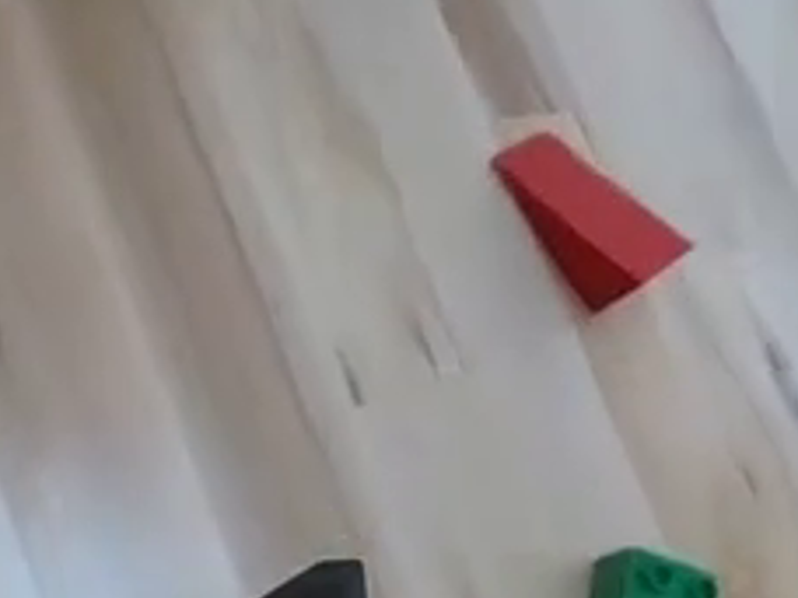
Would lifting the red wedge @ (589, 211) straight up in the picture leave it on the right side of the image?
=> yes
Would turning the camera left swing it away from or toward the red wedge @ (589, 211)?
=> away from
